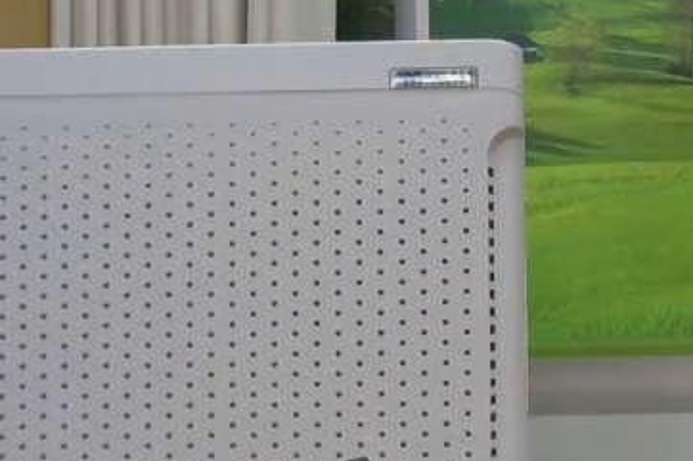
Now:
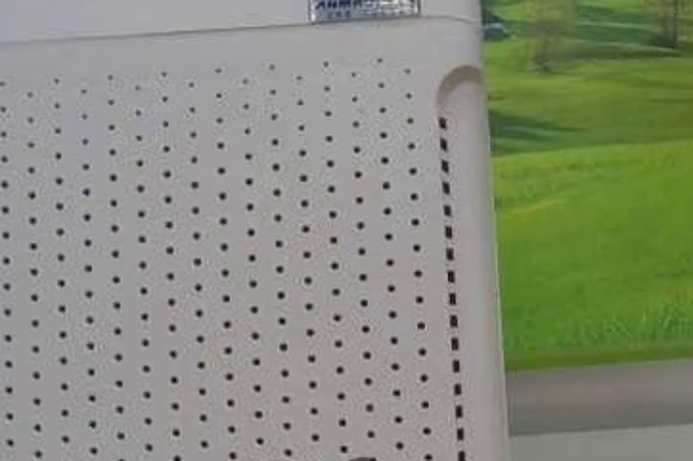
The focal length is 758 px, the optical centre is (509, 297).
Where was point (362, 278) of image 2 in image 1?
[423, 292]
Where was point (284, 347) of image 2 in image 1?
[360, 343]
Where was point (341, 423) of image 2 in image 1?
[402, 404]
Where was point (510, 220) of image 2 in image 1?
[535, 226]
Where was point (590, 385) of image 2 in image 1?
[598, 374]
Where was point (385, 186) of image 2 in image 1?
[443, 221]
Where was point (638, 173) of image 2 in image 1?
[651, 188]
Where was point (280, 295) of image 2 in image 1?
[358, 303]
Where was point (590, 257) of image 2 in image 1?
[604, 261]
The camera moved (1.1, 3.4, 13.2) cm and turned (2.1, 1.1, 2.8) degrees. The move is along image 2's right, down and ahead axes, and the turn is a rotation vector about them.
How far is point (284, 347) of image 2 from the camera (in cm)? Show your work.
Match in image 1: (360, 343)
Lens distortion: small
Without the rotation = (360, 343) rotated by (-2.1, -1.1, -2.8) degrees = (347, 379)
Shift in x = 347 − 284 = 63 px
Pixels from centre = 347 − 509 = -162 px
Depth = (focal length × move right − pixels from centre × move ahead) ÷ shift = (758 × 1.1 − (-162) × 13.2) ÷ 63 = (833.8 − (-2138.4)) ÷ 63 = 2972.2 ÷ 63 = 47.2 cm
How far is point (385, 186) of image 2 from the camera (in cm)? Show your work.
Match in image 1: (443, 221)
Lens distortion: small
Without the rotation = (443, 221) rotated by (-2.1, -1.1, -2.8) degrees = (426, 253)
Shift in y = 253 − 186 = 67 px
Pixels from centre = 253 − 297 = -44 px
Depth = (focal length × move down − pixels from centre × move ahead) ÷ shift = (758 × 3.4 − (-44) × 13.2) ÷ 67 = (2577.2 − (-580.8)) ÷ 67 = 3158 ÷ 67 = 47.1 cm
